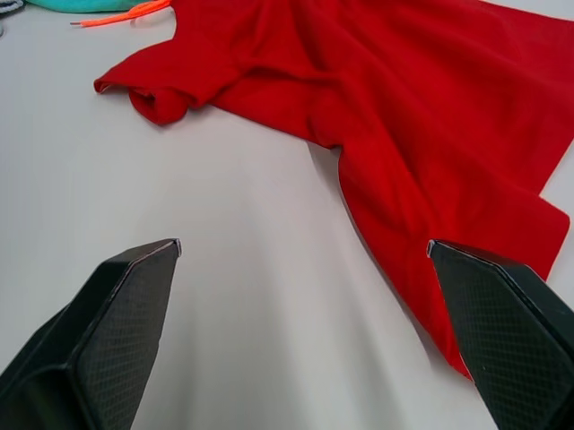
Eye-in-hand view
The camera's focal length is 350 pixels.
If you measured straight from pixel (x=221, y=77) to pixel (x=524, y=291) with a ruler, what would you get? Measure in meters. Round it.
0.25 meters
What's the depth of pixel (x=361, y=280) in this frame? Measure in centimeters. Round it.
17 centimeters
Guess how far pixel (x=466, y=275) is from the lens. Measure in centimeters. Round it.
8 centimeters
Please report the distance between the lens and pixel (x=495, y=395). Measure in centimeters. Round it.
7 centimeters
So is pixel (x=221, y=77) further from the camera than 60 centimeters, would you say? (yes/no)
no
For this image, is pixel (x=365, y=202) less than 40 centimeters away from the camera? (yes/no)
yes
